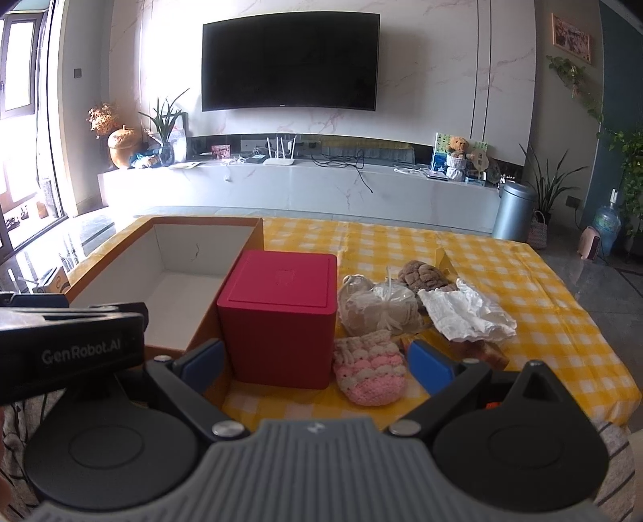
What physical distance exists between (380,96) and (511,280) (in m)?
1.654

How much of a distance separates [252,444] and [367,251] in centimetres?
58.9

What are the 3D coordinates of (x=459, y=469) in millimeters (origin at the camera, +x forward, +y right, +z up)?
(43, 27, -38)

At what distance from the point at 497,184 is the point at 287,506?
2.228 metres

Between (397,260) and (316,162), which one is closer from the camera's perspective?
(397,260)

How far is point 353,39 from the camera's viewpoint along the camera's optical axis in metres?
1.447

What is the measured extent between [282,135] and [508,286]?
6.027ft

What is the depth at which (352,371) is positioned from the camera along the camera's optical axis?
0.326 metres

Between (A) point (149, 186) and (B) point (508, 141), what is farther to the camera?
(A) point (149, 186)

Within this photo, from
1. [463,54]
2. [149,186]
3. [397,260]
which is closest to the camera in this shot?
[397,260]

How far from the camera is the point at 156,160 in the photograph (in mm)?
1945

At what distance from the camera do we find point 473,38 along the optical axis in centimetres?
136.8

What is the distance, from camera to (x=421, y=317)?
41.3 centimetres

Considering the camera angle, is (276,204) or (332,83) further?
(276,204)

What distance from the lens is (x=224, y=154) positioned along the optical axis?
204.8 centimetres

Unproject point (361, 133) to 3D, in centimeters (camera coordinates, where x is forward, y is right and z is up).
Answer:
(187.5, 29.8, 92.2)

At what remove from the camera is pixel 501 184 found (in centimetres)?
163.9

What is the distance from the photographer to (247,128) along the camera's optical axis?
6.394ft

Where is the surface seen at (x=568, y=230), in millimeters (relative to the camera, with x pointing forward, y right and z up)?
(1908, 2172, 347)

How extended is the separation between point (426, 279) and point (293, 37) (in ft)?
6.054

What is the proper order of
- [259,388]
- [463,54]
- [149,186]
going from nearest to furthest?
[259,388] < [463,54] < [149,186]

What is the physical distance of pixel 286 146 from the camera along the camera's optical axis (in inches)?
76.21

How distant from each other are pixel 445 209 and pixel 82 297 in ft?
6.317
